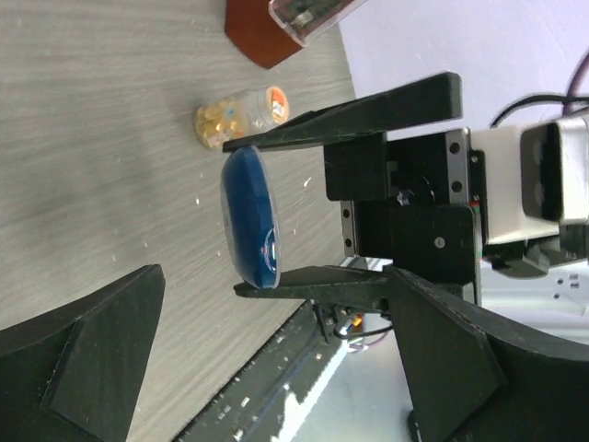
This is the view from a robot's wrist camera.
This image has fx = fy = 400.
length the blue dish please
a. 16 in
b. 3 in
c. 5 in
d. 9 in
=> b
